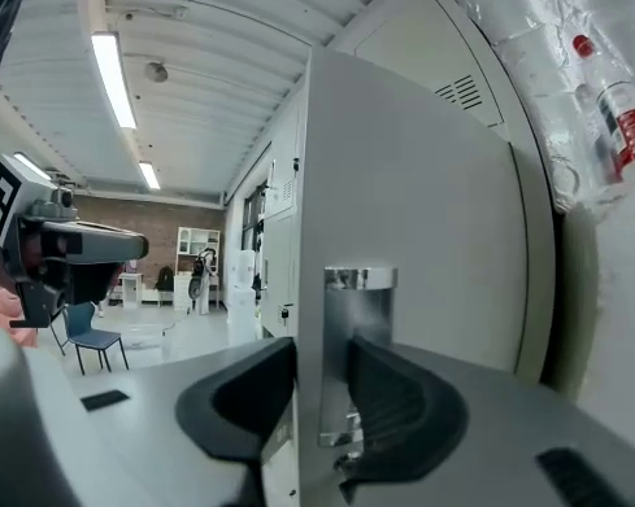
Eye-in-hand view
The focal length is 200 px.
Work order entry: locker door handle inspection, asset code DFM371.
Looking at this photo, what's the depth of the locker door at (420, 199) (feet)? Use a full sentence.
The locker door at (420, 199) is at a depth of 0.4 ft.
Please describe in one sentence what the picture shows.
A robot gripper with dark jaws is positioned at the handle of an open light grey locker door, with a bright white room containing a chair and shelving in the background.
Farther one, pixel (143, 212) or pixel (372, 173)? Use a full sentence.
Seen from the camera, of pixel (143, 212) and pixel (372, 173) the further one is pixel (143, 212).
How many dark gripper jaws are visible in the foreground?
There are two dark gripper jaws in the foreground.
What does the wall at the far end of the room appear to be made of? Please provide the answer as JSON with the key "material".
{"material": "brick"}
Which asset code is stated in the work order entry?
Asset code DFM371.
